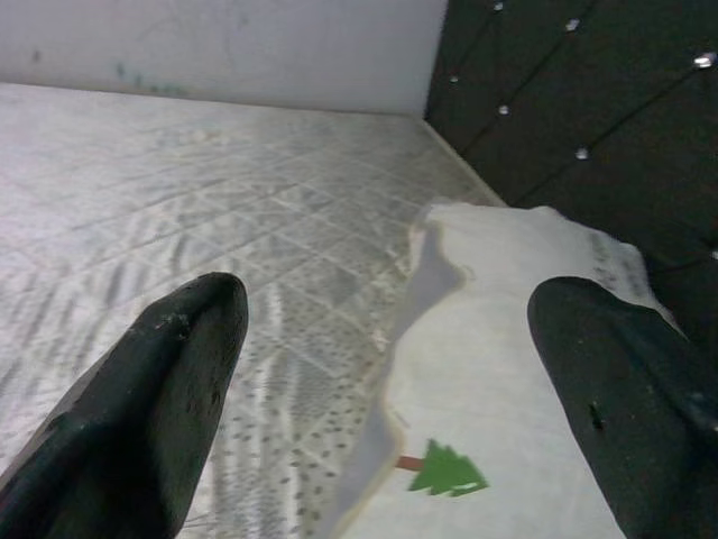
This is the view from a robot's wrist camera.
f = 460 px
Work out how far the point at <6, 137> is from the camera's viewpoint. around 89.1 centimetres
Is the point at <583, 295> or the point at <585, 57> the nearer one? the point at <583, 295>
What distance is there between the point at <83, 113> and the point at <562, 489>? around 118.5 centimetres
